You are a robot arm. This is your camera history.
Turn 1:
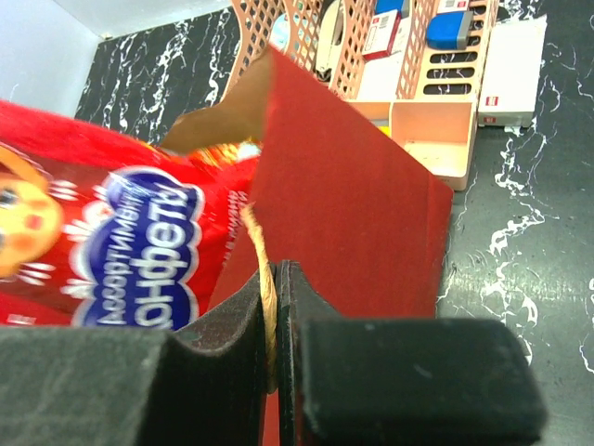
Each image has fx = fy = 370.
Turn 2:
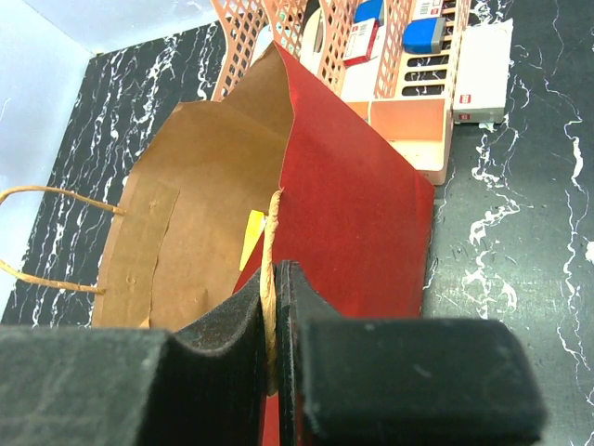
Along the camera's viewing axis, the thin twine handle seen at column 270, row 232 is 15 centimeters out.
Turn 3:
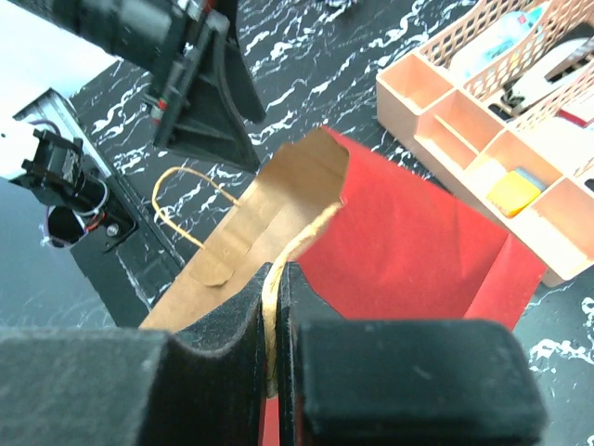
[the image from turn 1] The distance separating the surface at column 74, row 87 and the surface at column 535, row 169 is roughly 93 centimeters.
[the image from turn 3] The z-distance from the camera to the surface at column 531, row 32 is 44 centimeters.
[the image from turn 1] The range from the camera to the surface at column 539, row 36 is 40 centimeters.
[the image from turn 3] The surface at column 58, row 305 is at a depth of 55 centimeters.
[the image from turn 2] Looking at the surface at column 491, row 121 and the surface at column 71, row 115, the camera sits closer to the surface at column 491, row 121.
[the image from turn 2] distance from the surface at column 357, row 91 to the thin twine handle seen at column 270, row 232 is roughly 43 centimeters
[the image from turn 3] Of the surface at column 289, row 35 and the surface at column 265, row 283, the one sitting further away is the surface at column 289, row 35.
